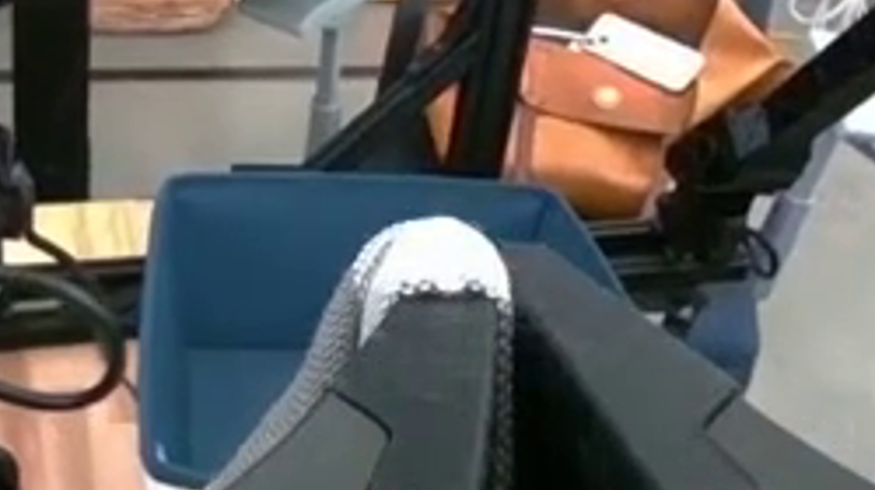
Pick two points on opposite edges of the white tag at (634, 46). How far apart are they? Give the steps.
Actual span ~ 12.3 cm
Opposite edges: (593, 26), (693, 76)
Span in the image = sqrt((693 - 593)**2 + (76 - 26)**2) = 112 px
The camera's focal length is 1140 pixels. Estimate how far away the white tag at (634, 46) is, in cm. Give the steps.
Distance from the camera = focal length * actual span / span in the image = 1140 * 12.3 / 112 = 125.2 cm
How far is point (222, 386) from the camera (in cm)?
68.3
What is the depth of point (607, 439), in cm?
6.8
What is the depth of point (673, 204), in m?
0.887
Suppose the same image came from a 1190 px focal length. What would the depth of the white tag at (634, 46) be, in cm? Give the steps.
Distance from the camera = focal length * actual span / span in the image = 1190 * 12.3 / 112 = 130.7 cm
